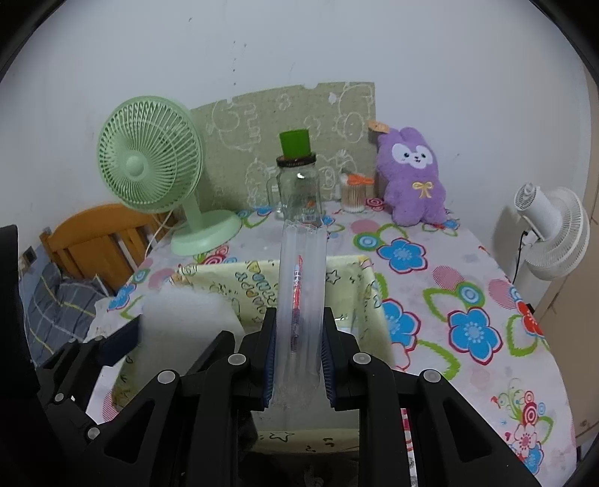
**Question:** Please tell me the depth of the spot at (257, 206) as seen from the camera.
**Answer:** Around 57.3 cm.

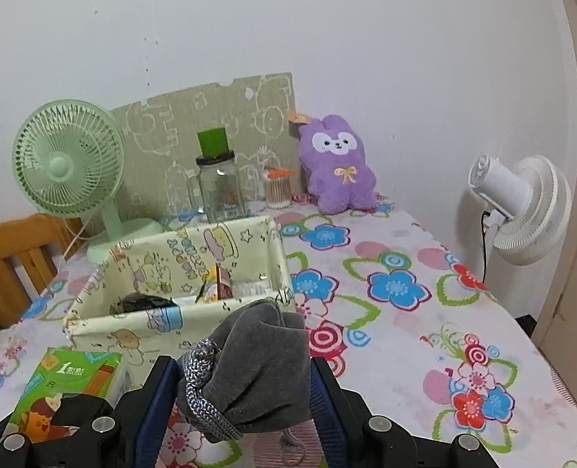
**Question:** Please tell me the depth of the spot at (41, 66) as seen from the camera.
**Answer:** Around 48.8 cm.

